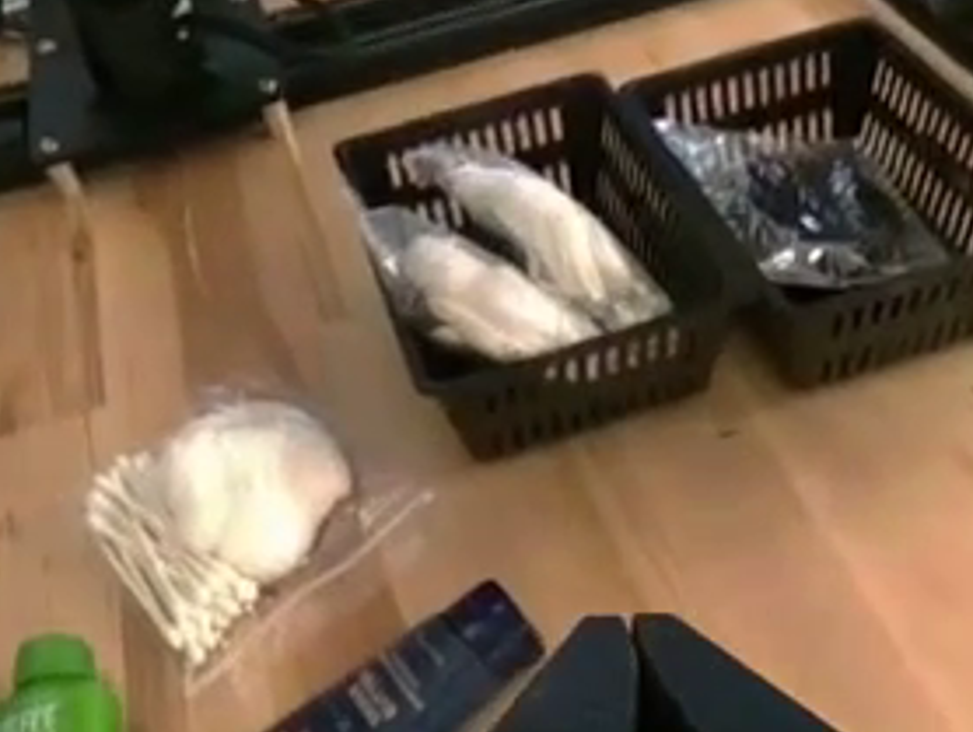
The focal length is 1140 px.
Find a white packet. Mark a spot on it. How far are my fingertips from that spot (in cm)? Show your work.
Where the fingertips would meet: at (649, 652), depth ≈ 10.9 cm
White packet: at (509, 197), depth ≈ 37.4 cm
Ahead = object depth − fingertip depth = 37.4 − 10.9 = 26.5 cm
Right of the fingertips ≈ -2.0 cm
Down from the fingertips ≈ -10.4 cm
Total distance = √(ahead² + right² + down²) = √(26.5² + (-2.0)² + (-10.4)²) = 28.5 cm
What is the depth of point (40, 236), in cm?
52.6
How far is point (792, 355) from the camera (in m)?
0.373
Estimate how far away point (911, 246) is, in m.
0.421
